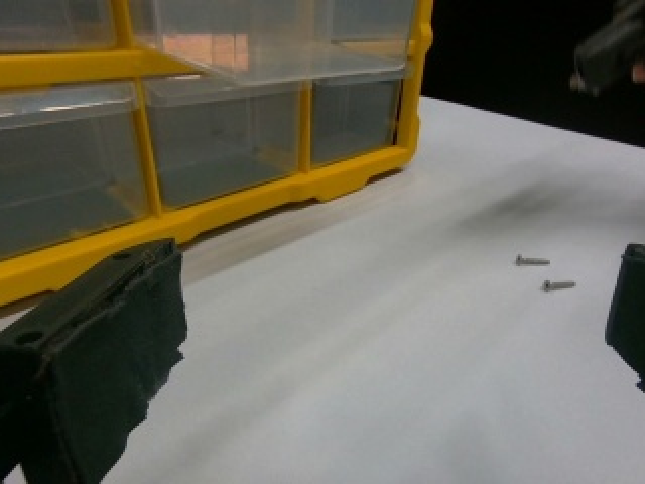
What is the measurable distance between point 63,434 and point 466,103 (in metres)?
0.823

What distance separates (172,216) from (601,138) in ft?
2.090

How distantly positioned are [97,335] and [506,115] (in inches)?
28.16

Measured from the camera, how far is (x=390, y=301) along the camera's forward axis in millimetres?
252

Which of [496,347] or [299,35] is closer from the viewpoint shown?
[496,347]

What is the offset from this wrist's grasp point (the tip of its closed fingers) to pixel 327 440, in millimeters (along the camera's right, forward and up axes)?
(-16, 61, -71)

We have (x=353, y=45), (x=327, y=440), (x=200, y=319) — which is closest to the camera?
(x=327, y=440)

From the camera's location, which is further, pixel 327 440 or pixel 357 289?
pixel 357 289

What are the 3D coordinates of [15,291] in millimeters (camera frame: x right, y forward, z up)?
(-153, 229, -25)

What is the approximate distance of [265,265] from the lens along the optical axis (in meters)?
0.282

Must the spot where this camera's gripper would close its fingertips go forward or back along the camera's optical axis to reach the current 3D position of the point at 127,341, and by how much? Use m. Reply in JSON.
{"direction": "back", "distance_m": 0.034}

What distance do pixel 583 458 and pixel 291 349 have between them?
0.134m

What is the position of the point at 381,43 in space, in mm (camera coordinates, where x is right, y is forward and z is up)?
(44, 318, 146)

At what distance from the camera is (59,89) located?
211 mm

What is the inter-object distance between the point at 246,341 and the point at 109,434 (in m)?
0.150

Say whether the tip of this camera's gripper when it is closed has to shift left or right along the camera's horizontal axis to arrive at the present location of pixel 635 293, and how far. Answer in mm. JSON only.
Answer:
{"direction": "right", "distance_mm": 33}

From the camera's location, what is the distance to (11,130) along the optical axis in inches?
8.25

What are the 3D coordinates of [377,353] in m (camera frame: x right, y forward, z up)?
(0.028, 0.216, -0.056)

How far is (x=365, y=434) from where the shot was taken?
0.176 m

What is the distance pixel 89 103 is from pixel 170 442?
15.9cm

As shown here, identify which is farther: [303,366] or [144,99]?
[144,99]

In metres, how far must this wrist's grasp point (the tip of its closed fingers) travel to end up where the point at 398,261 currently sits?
0.181

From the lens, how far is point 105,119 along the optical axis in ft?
0.764

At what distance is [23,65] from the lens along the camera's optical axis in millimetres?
198

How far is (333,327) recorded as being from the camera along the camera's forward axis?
0.761ft

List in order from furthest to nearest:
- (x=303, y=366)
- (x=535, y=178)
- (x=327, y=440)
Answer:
1. (x=535, y=178)
2. (x=303, y=366)
3. (x=327, y=440)

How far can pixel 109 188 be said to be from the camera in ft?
0.825
